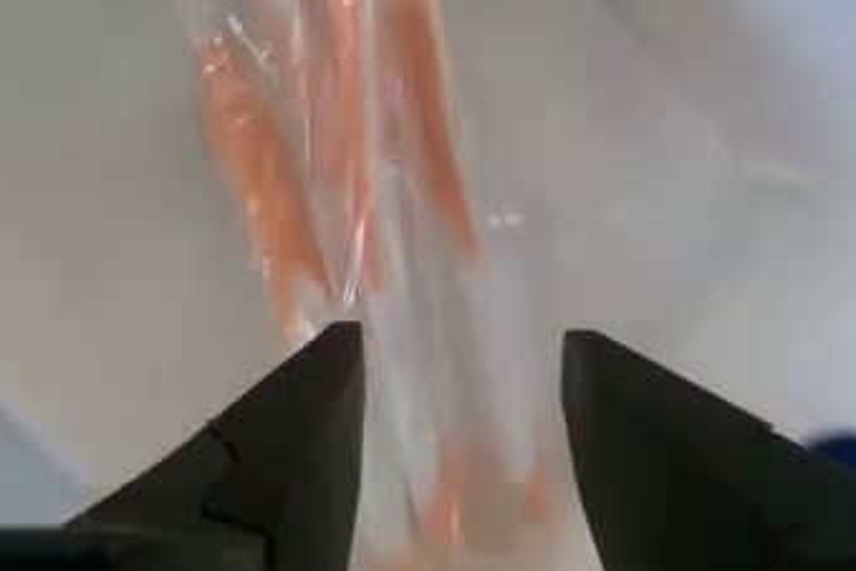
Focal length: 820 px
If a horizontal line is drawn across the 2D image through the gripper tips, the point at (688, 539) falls below it.
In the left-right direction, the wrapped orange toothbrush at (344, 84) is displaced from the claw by 0.02 metres to the left.
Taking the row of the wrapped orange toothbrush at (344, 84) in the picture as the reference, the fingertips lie below it.
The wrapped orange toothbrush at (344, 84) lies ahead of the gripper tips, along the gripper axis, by 0.07 metres.
